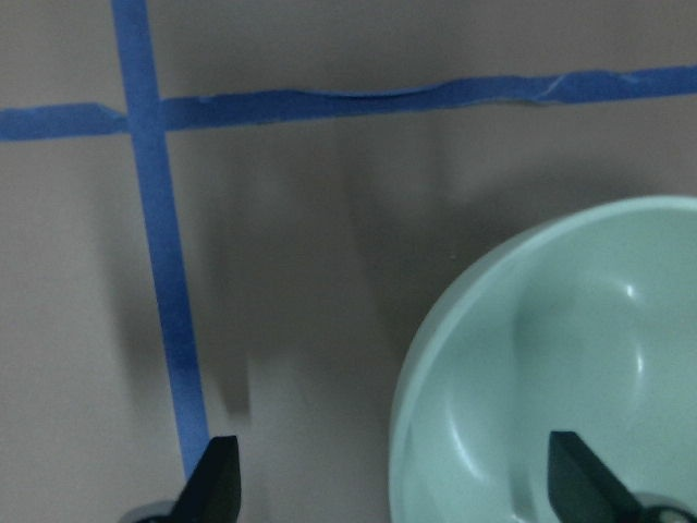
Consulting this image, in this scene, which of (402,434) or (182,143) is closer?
(402,434)

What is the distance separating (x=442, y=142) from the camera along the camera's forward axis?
0.556 ft

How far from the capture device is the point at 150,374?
16.9 cm

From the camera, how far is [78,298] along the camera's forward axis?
0.162 metres

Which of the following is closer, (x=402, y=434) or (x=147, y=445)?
(x=402, y=434)

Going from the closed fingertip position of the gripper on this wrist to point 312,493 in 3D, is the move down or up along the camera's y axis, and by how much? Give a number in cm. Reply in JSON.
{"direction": "down", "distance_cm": 2.5}

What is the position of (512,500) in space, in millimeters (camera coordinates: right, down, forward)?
(57, 83, 178)

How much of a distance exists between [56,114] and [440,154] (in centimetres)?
12.1

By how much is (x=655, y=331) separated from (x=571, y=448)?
66 millimetres

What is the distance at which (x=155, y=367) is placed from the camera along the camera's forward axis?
169mm

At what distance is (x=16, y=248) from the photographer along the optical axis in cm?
15.7

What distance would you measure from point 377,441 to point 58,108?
0.497 feet

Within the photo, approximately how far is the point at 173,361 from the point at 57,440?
0.047 m

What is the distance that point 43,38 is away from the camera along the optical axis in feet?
0.488

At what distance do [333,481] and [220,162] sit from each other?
0.118m

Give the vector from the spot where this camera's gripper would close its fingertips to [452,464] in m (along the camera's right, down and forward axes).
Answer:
(0.022, 0.011, 0.011)

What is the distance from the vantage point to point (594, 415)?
18.2 centimetres

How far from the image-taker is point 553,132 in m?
0.174

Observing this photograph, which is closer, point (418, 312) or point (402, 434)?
point (402, 434)

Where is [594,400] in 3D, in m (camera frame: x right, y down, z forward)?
(0.087, 0.049, 0.181)

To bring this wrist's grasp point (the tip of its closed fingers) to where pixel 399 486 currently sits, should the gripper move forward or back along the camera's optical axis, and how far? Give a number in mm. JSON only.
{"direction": "back", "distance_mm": 24}

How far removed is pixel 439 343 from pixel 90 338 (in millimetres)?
112

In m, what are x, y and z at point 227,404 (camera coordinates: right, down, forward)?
(-0.043, 0.049, 0.174)

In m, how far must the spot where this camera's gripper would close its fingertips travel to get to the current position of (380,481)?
0.034

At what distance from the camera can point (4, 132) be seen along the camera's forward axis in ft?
0.496
